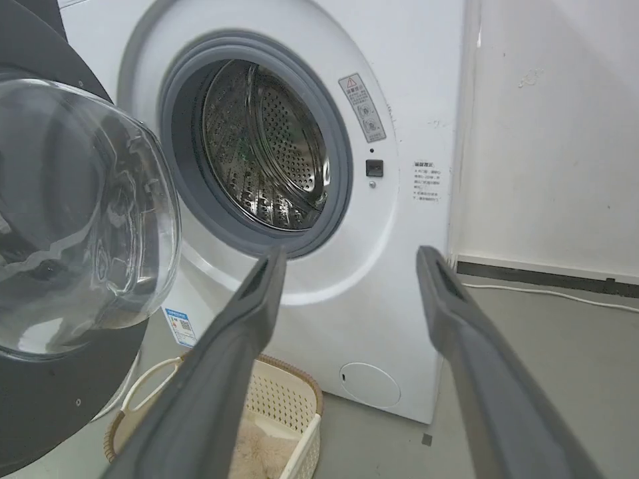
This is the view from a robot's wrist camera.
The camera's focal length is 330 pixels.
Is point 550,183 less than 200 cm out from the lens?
yes
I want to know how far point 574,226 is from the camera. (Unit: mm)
782
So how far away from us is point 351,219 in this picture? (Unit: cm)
45.8
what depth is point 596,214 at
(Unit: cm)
74.8
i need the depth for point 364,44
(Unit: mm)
334
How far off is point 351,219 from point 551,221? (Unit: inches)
25.7
